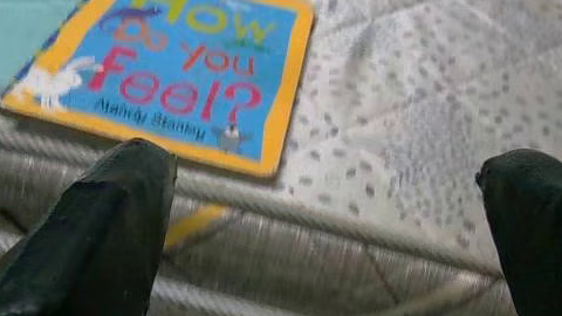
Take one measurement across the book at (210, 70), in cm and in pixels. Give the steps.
Actual size ≈ 16.6 cm
Opposite edges: (59, 29), (295, 93)
Size in the image = √((295 − 59)² + (93 − 29)²) = 245 px
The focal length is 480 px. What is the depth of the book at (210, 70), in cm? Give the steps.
Distance = focal length × actual size / size in the image = 480 × 16.6 / 245 = 32.5 cm
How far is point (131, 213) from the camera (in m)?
0.074
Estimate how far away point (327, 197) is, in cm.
28.5
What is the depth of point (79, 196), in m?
0.071
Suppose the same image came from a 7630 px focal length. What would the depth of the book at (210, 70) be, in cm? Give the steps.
Distance = focal length × actual size / size in the image = 7630 × 16.6 / 245 = 517.0 cm
